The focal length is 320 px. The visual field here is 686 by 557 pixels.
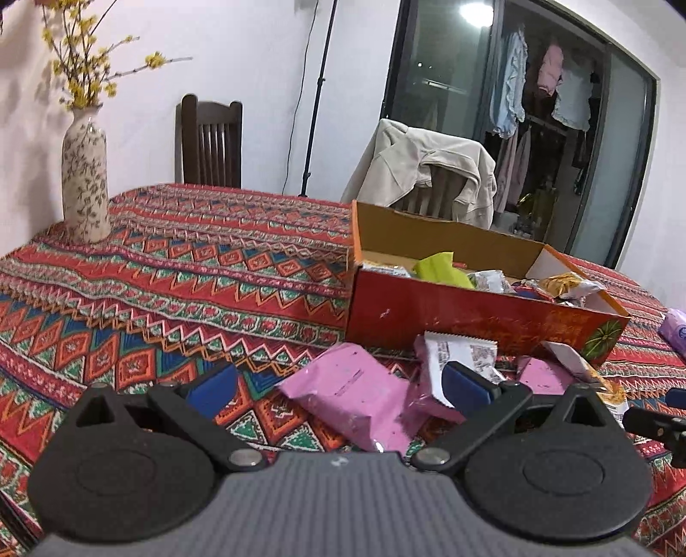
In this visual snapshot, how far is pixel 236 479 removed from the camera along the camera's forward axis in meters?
0.051

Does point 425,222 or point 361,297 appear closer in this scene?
point 361,297

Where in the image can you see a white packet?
(463, 356)

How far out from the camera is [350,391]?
19.3 cm

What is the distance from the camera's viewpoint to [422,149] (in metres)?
1.105

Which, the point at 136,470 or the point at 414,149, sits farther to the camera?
the point at 414,149

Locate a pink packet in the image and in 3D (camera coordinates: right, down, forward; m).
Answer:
[356,394], at (0.010, 0.068, 0.191)

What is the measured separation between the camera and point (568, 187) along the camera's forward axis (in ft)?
9.763

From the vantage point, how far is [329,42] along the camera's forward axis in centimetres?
141.0

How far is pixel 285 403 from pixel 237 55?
45.56 inches

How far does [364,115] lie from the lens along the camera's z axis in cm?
169.6

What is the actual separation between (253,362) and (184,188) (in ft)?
1.877

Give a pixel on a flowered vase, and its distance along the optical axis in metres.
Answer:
(86,180), 0.303 metres

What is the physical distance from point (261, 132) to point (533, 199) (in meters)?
3.511

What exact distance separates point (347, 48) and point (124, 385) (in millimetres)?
1930

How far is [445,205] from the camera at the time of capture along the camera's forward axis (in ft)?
3.950

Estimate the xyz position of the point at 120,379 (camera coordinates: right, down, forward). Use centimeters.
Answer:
(-15.0, 6.4, 17.5)

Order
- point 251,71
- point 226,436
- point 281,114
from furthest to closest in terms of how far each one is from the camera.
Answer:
point 281,114 → point 251,71 → point 226,436

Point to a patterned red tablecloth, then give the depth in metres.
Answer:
(193, 279), 0.314 metres

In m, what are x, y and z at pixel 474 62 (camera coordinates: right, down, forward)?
(0.895, -1.483, 1.610)

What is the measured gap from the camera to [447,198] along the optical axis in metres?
1.189
